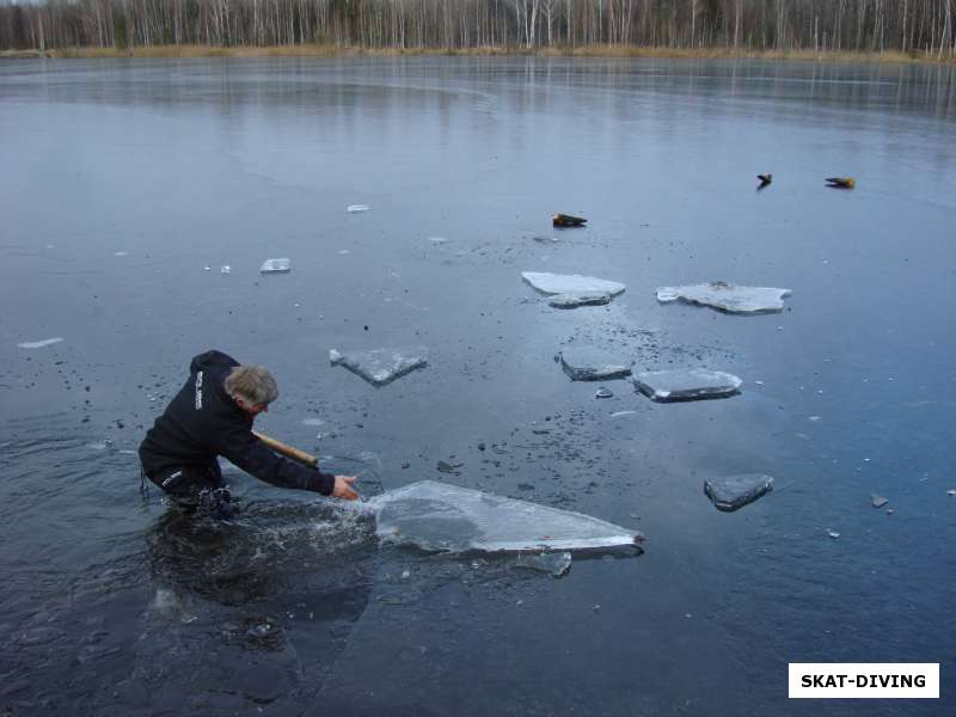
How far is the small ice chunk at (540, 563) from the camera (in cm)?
429.7
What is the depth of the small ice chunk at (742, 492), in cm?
486.3
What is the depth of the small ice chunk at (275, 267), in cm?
914.1
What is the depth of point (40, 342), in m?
7.10
